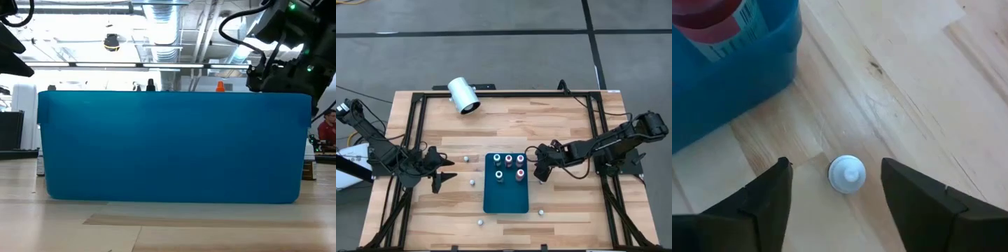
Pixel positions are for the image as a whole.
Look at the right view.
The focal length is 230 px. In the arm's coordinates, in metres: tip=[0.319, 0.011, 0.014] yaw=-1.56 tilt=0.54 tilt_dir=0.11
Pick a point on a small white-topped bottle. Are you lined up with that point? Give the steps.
Small white-topped bottle: at (846, 174)
Going straight down, the gripper lands at: (837, 166)
Error right in the picture ~ 0.004 m
Error up in the picture ~ -0.003 m
Picture right, in the arm's axes = (cos(yaw), sin(yaw)) = (cos(-1.56), sin(-1.56)) = (0.011, -1.000)
Picture up, in the arm's axes = (-sin(yaw), cos(yaw)) = (1.000, 0.011)
Move = error right * picture right + error up * picture up = 0.004 * (0.011, -1.000) + (-0.003) * (1.000, 0.011) = (-0.003, -0.004) m
New position = tip + move = (0.319, 0.011) + (-0.003, -0.004) = (0.316, 0.007) m
Distance to move = sqrt((-0.003)**2 + (-0.004)**2) = 0.005 m
Lined up (within 0.02 m)? 0.005 < 0.02, so yes
